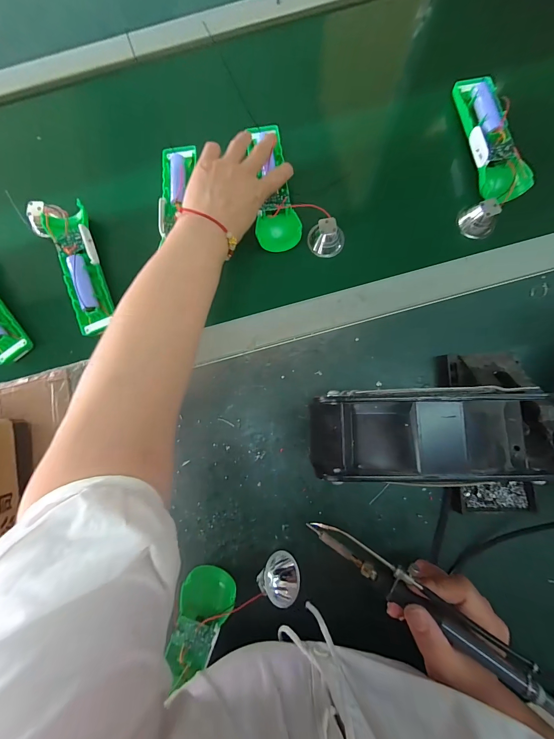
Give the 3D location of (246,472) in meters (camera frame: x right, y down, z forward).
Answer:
(-0.033, 0.110, 0.322)

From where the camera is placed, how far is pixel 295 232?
34.4cm

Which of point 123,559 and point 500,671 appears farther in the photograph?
point 500,671

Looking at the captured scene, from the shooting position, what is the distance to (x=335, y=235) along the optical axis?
13.57 inches

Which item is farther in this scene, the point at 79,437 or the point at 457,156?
the point at 457,156

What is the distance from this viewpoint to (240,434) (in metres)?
0.328

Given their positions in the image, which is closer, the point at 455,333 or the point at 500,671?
the point at 500,671

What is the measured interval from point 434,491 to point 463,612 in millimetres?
103

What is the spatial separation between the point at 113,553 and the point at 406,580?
0.726ft

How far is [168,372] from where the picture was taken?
21.4 cm

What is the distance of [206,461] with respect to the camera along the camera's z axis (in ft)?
1.070

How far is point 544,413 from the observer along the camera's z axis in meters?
0.252

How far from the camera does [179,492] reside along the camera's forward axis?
320 mm

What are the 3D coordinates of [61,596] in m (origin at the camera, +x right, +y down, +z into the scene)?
(-0.086, 0.091, 0.121)

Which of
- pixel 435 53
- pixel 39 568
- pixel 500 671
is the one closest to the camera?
pixel 39 568

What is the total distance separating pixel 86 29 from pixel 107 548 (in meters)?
0.719

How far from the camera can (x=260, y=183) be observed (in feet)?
1.003

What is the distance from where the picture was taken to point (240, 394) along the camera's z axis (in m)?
0.335

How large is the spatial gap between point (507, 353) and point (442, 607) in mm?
246

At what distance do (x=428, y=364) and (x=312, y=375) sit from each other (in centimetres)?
12.7

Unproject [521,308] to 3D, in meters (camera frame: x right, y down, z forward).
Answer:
(0.261, -0.065, 0.322)

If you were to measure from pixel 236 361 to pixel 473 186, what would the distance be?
339 mm

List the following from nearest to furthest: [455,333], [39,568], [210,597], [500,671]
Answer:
[39,568] → [500,671] → [210,597] → [455,333]
